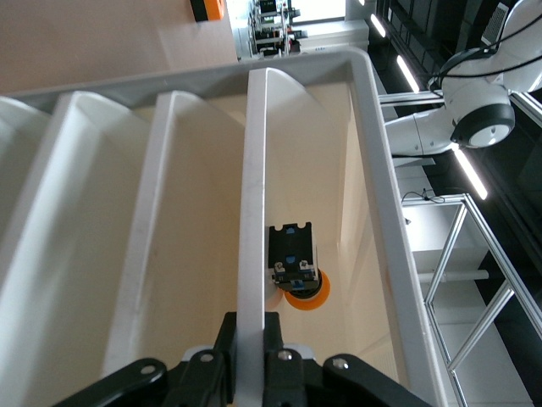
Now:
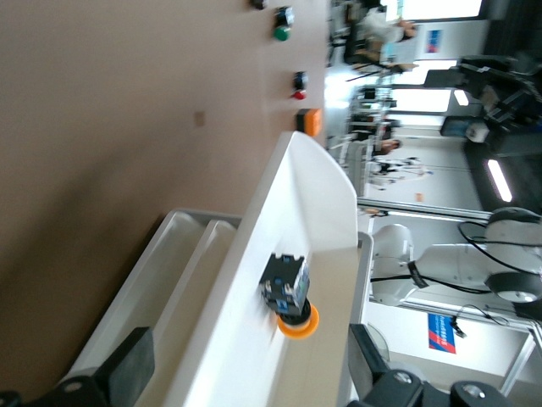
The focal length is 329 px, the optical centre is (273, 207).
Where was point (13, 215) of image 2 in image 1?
out of view
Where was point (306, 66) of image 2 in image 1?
out of view
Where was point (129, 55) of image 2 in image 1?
out of view
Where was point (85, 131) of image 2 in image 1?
out of view
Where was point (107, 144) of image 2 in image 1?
out of view
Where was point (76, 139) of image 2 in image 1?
out of view
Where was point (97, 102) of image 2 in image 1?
out of view
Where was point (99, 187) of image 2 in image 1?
out of view
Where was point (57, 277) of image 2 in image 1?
out of view
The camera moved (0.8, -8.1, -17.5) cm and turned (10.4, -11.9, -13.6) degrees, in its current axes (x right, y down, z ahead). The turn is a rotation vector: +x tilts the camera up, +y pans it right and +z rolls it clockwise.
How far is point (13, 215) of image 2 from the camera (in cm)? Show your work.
Match in image 1: out of view, so can't triangulate
Depth ≈ 27.6 cm
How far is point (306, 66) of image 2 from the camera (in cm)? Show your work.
Match in image 1: out of view, so can't triangulate
Depth ≈ 112.3 cm
